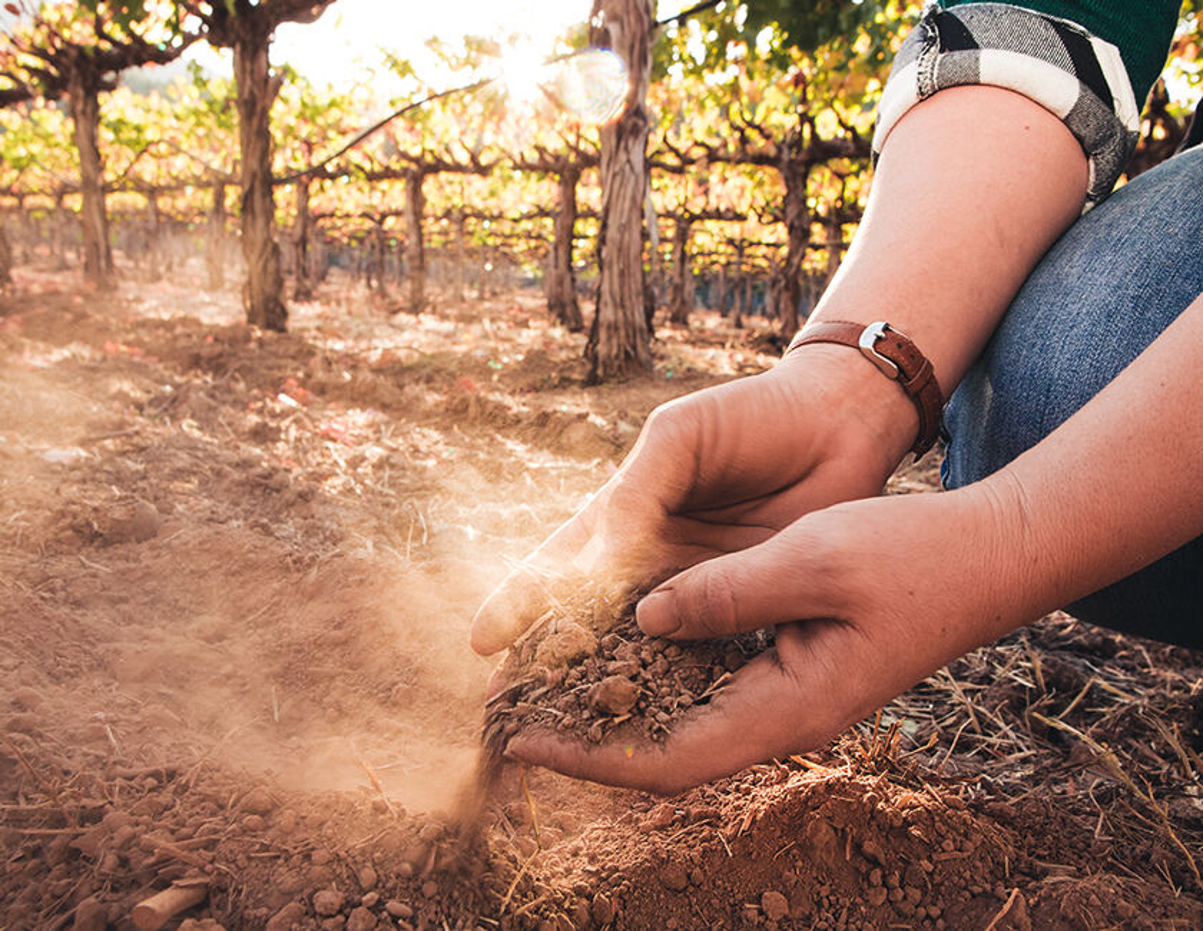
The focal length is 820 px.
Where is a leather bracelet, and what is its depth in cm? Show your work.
Position in the image: (890, 365)
Opposite edges: (824, 321), (941, 410)
Size in the image = sqrt((941 - 824)^2 + (410 - 321)^2) = 147 px
Physical size ≈ 5.3 cm
Depth = focal length * physical size / size in the image = 820 * 5.3 / 147 = 29.6 cm
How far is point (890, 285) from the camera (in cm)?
30.1
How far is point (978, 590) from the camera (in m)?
0.204
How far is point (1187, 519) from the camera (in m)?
0.196
